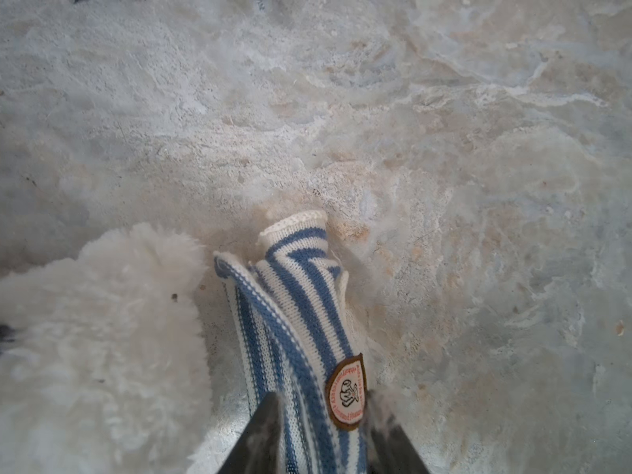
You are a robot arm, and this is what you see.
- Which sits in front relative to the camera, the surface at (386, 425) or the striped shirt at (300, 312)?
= surface at (386, 425)
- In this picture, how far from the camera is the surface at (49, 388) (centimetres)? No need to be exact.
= 10
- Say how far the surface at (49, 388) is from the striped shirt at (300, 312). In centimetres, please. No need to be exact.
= 10
